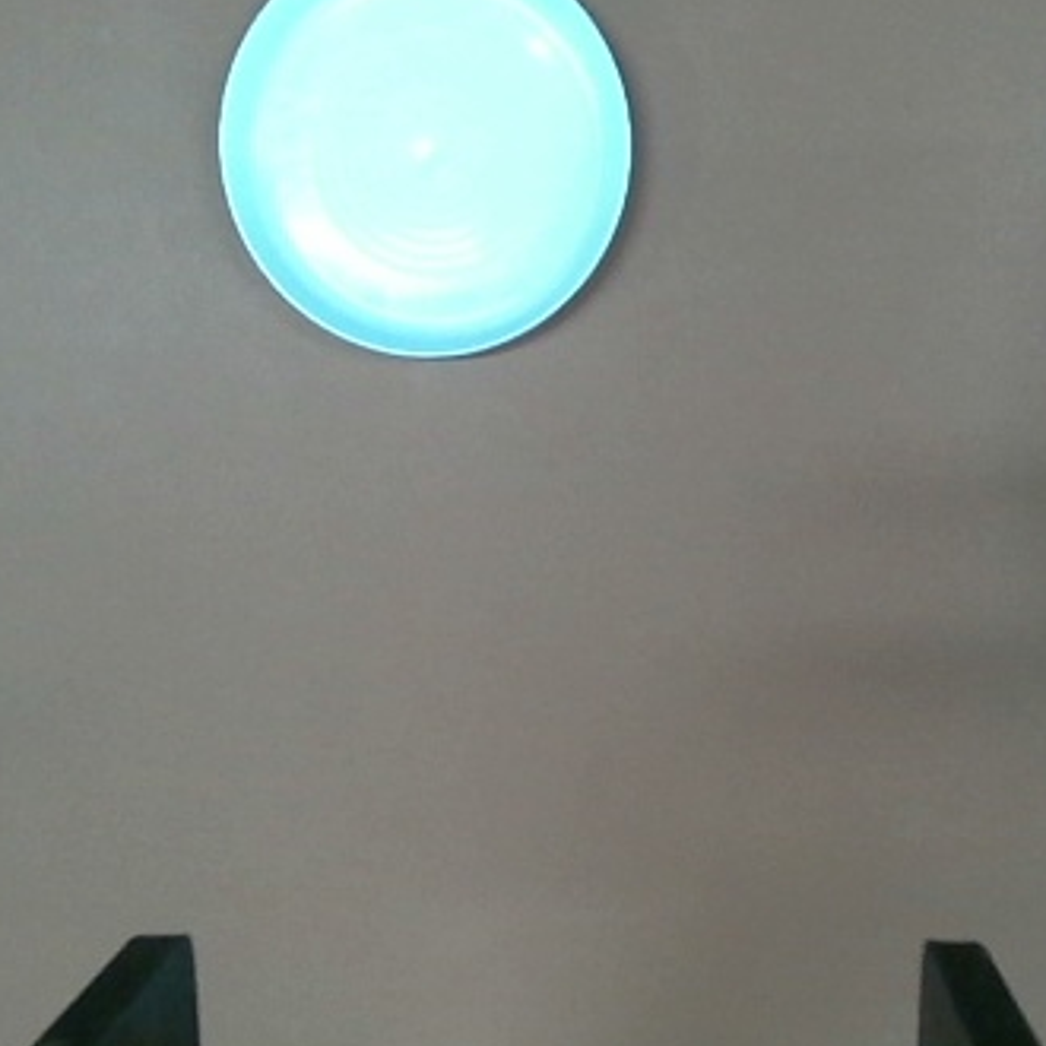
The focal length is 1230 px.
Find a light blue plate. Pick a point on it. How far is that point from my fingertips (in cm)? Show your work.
Where the fingertips would meet: at (557, 1010), depth ≈ 16.4 cm
Light blue plate: at (423, 144), depth ≈ 55.8 cm
Forward = object depth - fingertip depth = 55.8 - 16.4 = 39.4 cm
Right of the fingertips ≈ -8.6 cm
Down from the fingertips ≈ -24.5 cm
Distance = √(forward² + right² + down²) = √(39.4² + (-8.6)² + (-24.5)²) = 47.2 cm
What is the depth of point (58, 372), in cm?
58.3
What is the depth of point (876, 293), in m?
0.574
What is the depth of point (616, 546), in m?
0.594
